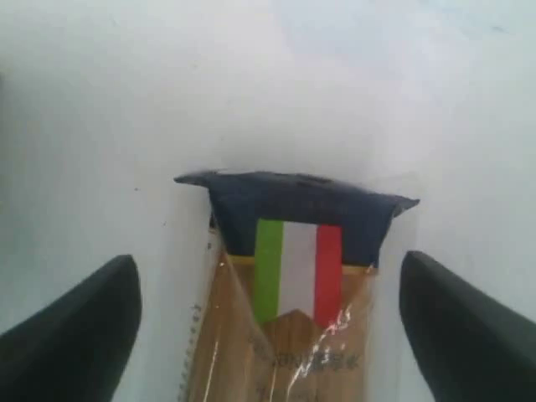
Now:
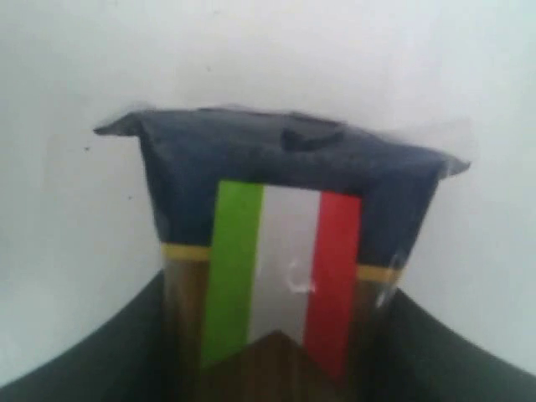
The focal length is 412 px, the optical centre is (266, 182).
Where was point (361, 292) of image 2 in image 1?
moved
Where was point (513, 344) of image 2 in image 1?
hidden
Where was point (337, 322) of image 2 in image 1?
moved
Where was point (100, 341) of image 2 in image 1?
on the gripper
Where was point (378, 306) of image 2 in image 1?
on the gripper
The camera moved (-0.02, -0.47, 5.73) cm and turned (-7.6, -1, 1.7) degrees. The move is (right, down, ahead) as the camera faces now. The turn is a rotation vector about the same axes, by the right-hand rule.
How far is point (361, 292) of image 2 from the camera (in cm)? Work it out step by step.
In image 1: it moved, so can't triangulate
Depth ≈ 8.5 cm
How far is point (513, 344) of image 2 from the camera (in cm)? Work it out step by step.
In image 1: hidden, so can't triangulate
Depth ≈ 12.8 cm
